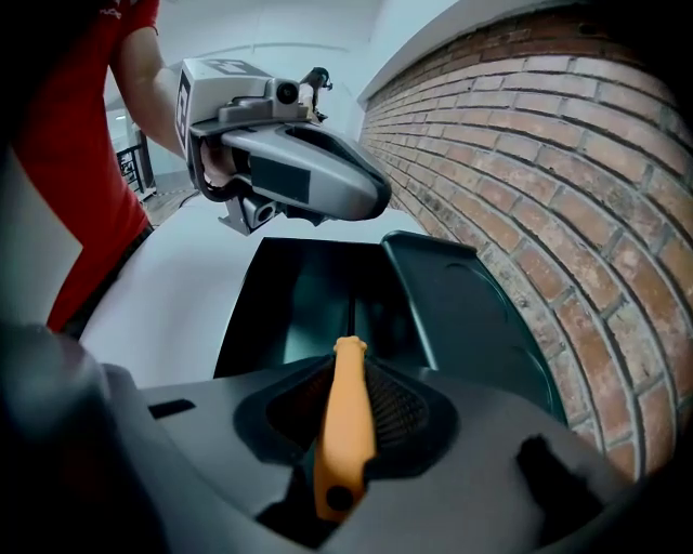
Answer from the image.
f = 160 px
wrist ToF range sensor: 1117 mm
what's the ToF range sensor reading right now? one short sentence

The wrist ToF range sensor reads 1117 mm.

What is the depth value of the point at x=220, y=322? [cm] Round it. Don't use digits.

sixteen centimetres

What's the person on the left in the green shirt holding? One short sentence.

The person's shirt is red, not green, and they're holding a grey and white gripper device.

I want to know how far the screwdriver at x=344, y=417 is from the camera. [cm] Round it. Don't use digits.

eight centimetres

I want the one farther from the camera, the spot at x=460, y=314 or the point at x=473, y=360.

the spot at x=460, y=314

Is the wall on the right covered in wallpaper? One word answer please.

No

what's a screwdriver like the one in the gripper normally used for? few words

Turning screws

